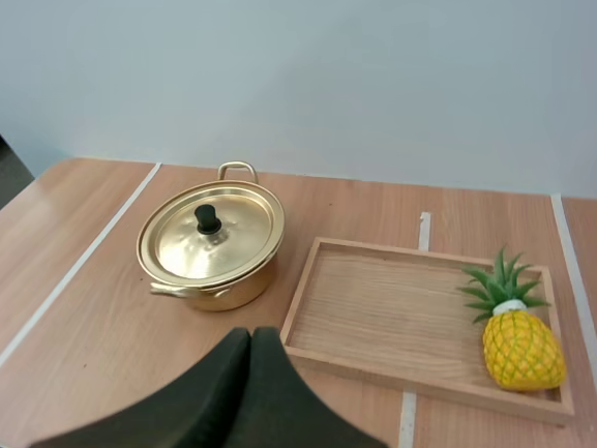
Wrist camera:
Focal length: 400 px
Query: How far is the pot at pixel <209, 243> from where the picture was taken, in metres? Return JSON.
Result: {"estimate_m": 0.439}
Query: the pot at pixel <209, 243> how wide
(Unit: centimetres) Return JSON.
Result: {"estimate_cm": 17.2}
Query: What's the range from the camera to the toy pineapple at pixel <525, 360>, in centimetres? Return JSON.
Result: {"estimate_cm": 32.2}
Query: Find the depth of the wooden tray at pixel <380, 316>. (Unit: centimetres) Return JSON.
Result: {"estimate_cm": 42.8}
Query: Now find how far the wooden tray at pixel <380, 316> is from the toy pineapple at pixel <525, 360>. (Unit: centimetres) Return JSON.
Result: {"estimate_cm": 14.4}
